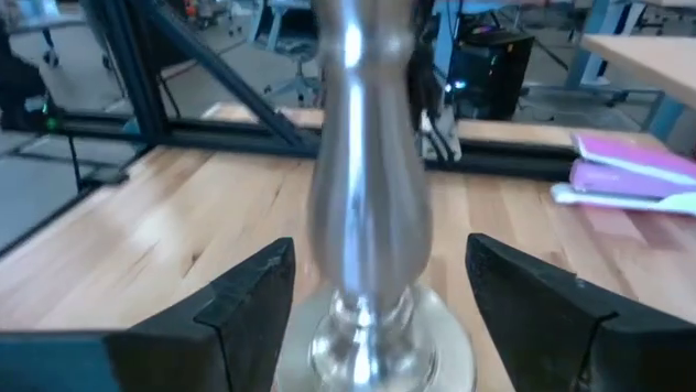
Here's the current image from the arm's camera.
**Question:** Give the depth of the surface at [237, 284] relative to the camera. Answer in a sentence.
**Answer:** Along the camera's viewing axis, the surface at [237, 284] is 75 millimetres out.

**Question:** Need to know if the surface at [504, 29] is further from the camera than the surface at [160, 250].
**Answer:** yes

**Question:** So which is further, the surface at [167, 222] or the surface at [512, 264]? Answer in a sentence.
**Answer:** Looking at the surface at [167, 222] and the surface at [512, 264], the one further back is the surface at [167, 222].

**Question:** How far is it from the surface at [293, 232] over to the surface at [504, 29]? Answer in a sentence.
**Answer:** The direct distance between the surface at [293, 232] and the surface at [504, 29] works out to 2410 millimetres.

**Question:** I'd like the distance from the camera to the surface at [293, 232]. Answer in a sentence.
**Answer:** The surface at [293, 232] appears at a camera distance of 378 millimetres.

